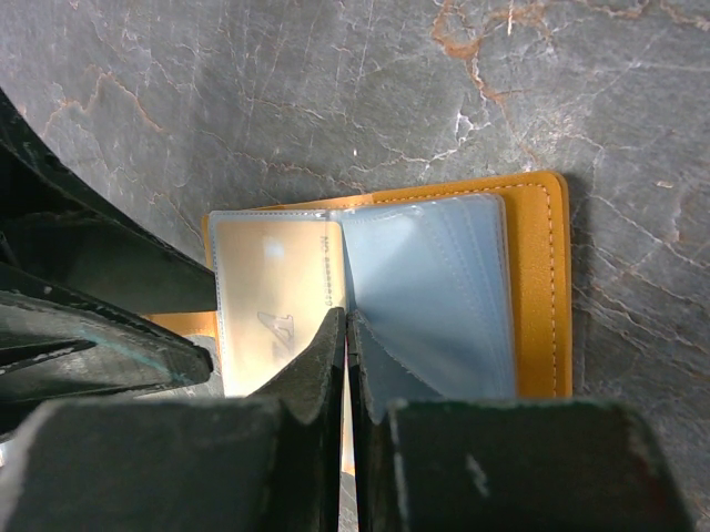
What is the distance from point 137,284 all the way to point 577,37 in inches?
6.57

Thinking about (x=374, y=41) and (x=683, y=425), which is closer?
(x=683, y=425)

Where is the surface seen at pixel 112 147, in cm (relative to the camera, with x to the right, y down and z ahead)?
(-14.8, -7.3, 26.4)

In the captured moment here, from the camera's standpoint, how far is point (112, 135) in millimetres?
262

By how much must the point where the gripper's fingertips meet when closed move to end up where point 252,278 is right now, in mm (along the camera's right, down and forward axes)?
(-36, -13, 16)

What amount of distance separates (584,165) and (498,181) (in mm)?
20

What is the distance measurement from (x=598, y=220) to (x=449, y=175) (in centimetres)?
4.1

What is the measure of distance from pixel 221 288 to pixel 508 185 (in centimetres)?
11.7

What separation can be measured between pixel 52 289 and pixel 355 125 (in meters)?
0.10

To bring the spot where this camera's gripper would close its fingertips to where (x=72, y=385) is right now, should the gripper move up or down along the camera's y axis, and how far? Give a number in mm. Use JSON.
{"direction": "down", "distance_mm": 20}

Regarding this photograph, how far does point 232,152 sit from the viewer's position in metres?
0.19

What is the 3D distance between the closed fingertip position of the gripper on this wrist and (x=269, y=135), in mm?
79

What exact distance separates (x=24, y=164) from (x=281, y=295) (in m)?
0.10

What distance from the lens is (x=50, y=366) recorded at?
0.434 ft

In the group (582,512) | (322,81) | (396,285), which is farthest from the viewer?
(322,81)

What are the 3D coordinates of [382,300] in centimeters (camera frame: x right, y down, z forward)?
(0.9, 1.0, 13.4)

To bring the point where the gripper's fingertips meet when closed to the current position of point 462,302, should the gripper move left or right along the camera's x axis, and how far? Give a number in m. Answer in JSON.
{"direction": "right", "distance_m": 0.031}

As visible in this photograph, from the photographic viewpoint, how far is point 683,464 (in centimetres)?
9.9

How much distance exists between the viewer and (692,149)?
89 millimetres

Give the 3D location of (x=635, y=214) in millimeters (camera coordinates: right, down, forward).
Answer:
(64, -12, 97)

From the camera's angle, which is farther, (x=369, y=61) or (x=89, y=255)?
(x=89, y=255)

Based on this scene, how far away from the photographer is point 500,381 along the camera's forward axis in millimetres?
116

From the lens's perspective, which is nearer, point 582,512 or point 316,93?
point 582,512

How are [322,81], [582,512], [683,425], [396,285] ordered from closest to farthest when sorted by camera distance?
[582,512] < [683,425] < [396,285] < [322,81]

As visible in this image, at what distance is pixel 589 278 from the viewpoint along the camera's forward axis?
0.345 ft

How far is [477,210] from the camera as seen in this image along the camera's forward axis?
0.358 ft

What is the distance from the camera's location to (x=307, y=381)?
86mm
